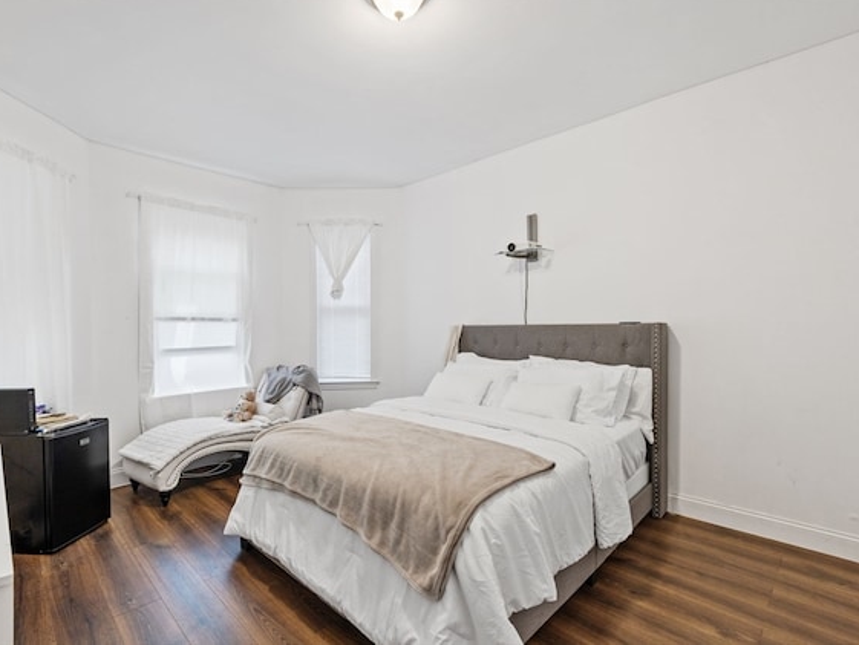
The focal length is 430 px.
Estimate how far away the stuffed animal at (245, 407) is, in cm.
388.7
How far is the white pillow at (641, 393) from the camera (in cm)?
282.6
